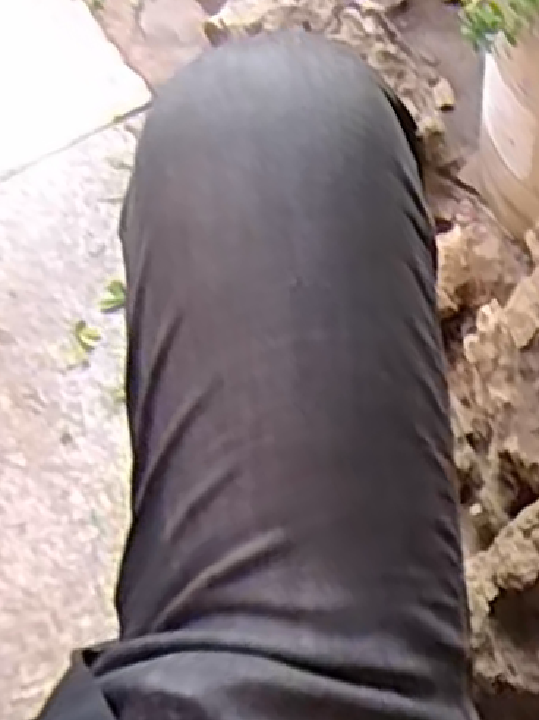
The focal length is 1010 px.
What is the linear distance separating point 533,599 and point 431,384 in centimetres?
23.4

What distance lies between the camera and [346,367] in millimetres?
417

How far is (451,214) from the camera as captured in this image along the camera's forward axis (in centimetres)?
92.4

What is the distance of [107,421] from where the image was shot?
0.909 m

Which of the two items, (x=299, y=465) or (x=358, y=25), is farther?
(x=358, y=25)

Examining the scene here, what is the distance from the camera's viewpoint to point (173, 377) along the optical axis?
444mm

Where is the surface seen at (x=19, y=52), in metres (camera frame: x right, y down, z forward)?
(-0.261, -0.321, 1.058)

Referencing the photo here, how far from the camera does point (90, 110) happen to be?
1153 millimetres

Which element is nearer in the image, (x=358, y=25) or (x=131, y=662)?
(x=131, y=662)

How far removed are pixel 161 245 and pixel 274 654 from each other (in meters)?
0.168

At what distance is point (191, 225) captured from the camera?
1.396 ft

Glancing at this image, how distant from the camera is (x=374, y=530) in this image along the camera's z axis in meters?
0.420

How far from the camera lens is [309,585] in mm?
419

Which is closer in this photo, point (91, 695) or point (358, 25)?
point (91, 695)

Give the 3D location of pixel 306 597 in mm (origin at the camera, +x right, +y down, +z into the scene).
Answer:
(16, 90, 419)

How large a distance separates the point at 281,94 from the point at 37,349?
1.916ft

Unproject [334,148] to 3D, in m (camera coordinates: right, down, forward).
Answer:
(0.027, -0.089, 0.421)

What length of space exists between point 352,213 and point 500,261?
1.571 ft

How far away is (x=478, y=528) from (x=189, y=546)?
372mm

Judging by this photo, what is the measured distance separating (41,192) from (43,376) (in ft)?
0.659

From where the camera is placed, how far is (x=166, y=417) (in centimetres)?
45.4
